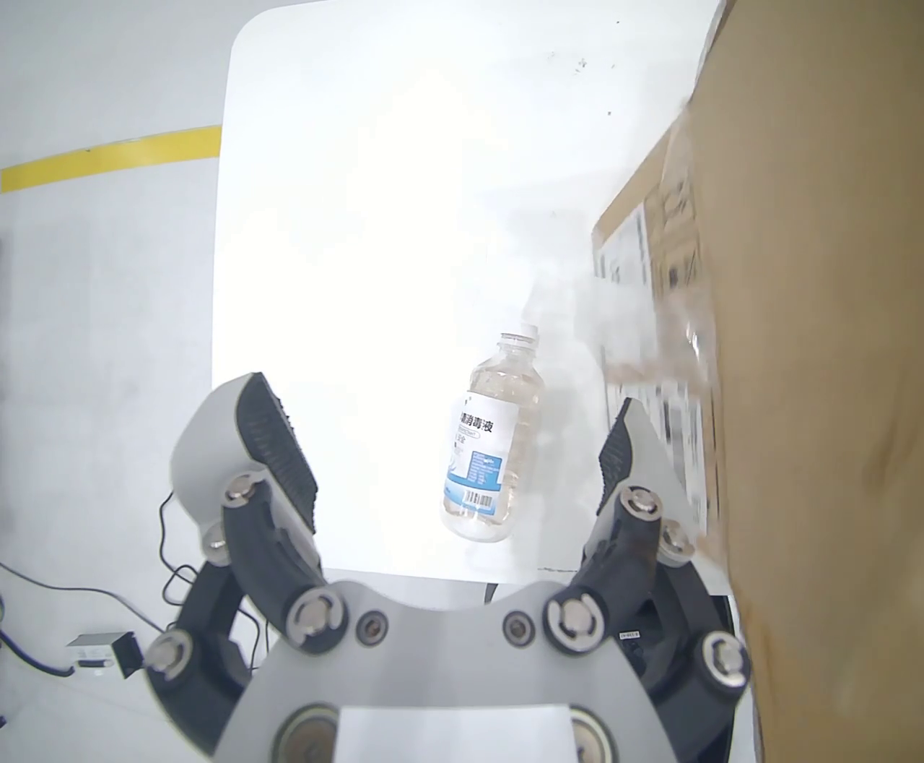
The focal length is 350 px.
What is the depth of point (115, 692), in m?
1.03
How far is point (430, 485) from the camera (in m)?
0.34
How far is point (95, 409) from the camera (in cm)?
103.8
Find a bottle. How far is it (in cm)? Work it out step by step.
Pixel: (499, 420)
Endpoints: (470, 539), (522, 324)
Apparent size = sqrt((522 - 470)**2 + (539 - 324)**2) = 221 px
True size ~ 17.9 cm
Distance = focal length * true size / apparent size = 350 * 17.9 / 221 = 28.3 cm
